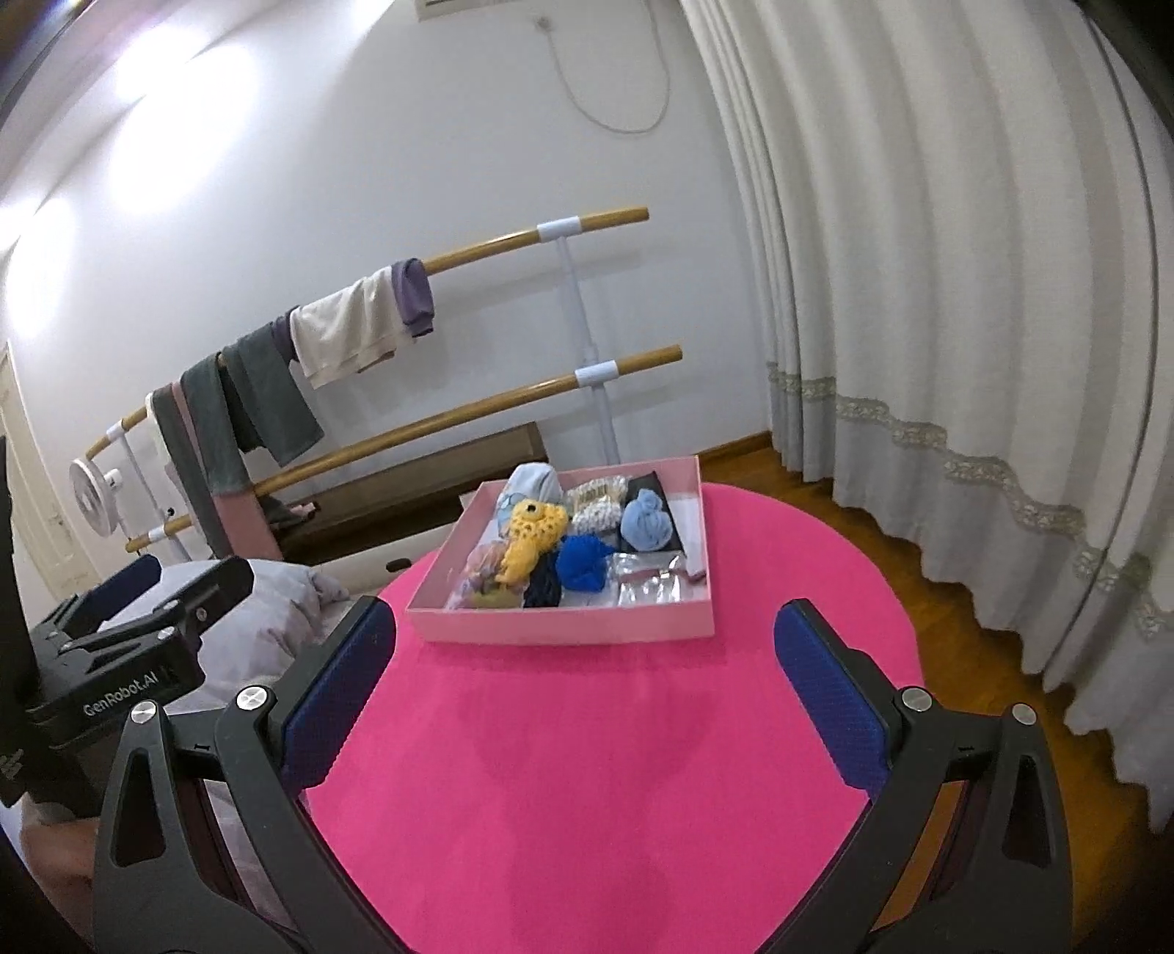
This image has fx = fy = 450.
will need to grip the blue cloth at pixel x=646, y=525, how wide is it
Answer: The blue cloth at pixel x=646, y=525: about 2 inches.
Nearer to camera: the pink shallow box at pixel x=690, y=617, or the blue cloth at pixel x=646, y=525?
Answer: The pink shallow box is nearer the lens.
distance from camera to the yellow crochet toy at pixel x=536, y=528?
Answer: The depth is 18 inches.
